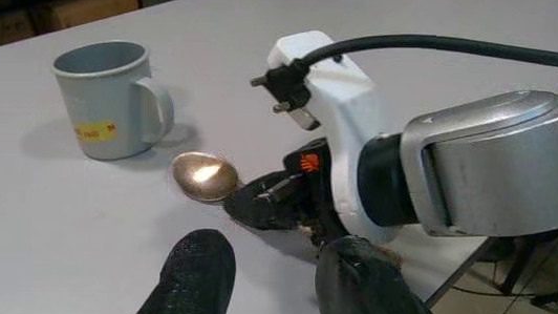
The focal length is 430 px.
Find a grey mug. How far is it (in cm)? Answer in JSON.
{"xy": [110, 99], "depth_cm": 34.5}
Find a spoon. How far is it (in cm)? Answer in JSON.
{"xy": [205, 176], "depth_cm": 34.0}
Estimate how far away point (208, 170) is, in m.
0.343
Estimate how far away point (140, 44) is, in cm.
37.0
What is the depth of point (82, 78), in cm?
33.0
